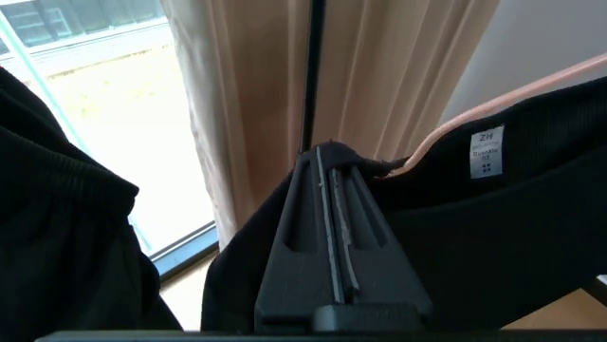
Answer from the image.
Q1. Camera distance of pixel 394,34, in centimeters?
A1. ~77.7 cm

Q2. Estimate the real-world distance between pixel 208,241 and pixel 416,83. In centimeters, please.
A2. ~100.5 cm

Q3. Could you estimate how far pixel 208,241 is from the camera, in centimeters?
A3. ~128.6 cm

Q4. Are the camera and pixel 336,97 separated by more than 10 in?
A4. yep

